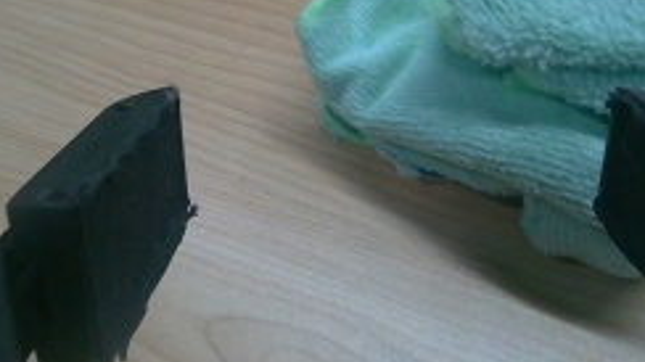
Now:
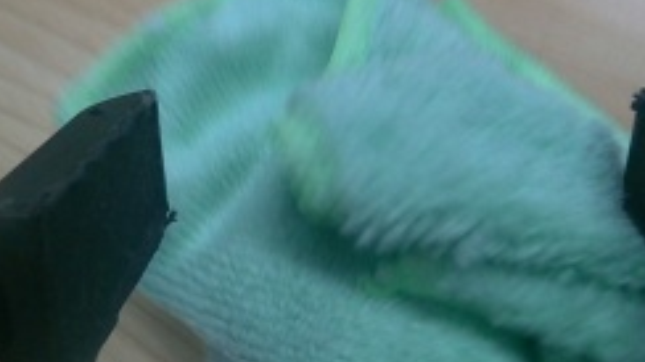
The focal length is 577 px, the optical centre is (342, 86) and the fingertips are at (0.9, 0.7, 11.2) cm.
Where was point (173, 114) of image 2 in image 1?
[359, 28]
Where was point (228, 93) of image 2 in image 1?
[391, 19]
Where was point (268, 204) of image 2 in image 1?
[428, 66]
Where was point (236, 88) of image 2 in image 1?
[394, 17]
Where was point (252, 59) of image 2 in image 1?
[403, 0]
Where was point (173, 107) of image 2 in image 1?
[358, 23]
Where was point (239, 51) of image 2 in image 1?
out of view
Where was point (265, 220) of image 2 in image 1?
[428, 77]
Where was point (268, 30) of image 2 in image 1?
out of view
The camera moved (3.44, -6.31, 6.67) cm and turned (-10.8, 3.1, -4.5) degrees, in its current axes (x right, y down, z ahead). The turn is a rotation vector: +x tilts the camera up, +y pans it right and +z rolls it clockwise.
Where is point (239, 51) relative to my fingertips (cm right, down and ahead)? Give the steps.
Same point in image 1: out of view, so can't triangulate
Depth ≈ 15.2 cm
Right of the camera = (x - centre x) * depth / focal length = (239 - 342) * 15.2 / 577 = -2.7 cm
Down from the camera = (y - centre y) * depth / focal length = (51 - 86) * 15.2 / 577 = -0.9 cm
Offset = (right, down, depth) - fingertips = (-2.7, -0.9, 15.2) - (0.9, 0.7, 11.2) = (-3.6, -1.6, 4.0) cm
Would closing now pinch that exact spot? no
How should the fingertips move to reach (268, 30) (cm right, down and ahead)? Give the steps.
Same point in image 1: out of view, so can't triangulate
Depth ≈ 15.8 cm
Right of the camera = (x - centre x) * depth / focal length = (268 - 342) * 15.8 / 577 = -2.0 cm
Down from the camera = (y - centre y) * depth / focal length = (30 - 86) * 15.8 / 577 = -1.5 cm
Offset = (right, down, depth) - fingertips = (-2.0, -1.5, 15.8) - (0.9, 0.7, 11.2) = (-2.9, -2.2, 4.6) cm
Would closing now pinch that exact spot? no
